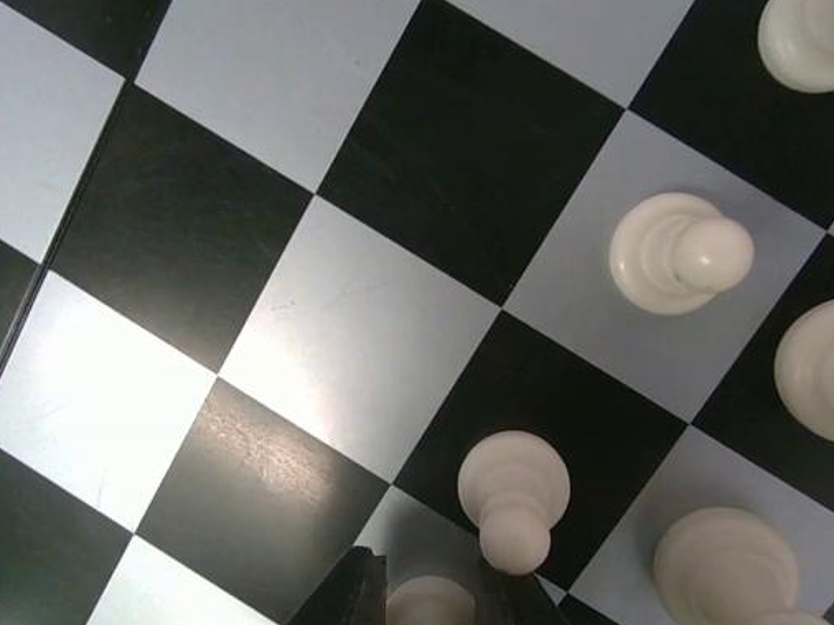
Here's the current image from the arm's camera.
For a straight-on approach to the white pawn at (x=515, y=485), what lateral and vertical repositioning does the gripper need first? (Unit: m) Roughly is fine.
right 0.01 meters / up 0.02 meters
